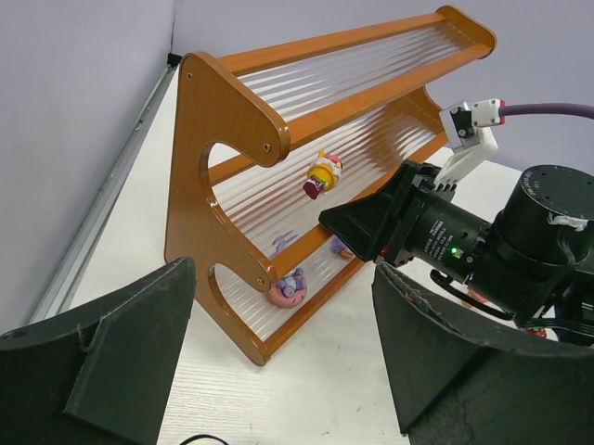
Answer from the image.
Is distance camera to the pink donut at (x=290, y=285) smaller than 34 cm? Reply YES or NO. NO
Taking depth into account, what's the distance between the spot at pixel (x=79, y=417) and the pink donut at (x=290, y=285), in cm? 42.0 cm
Is the camera more than 3 cm away from the spot at pixel (x=79, y=417)? Reply YES or NO. YES
Does the spot at pixel (x=579, y=129) fall at a range of less than 40 cm from the camera? Reply YES or NO. NO
Between the spot at pixel (x=323, y=232) and the spot at pixel (x=498, y=45), how much farther out is the latter, in cm? 34.8 cm
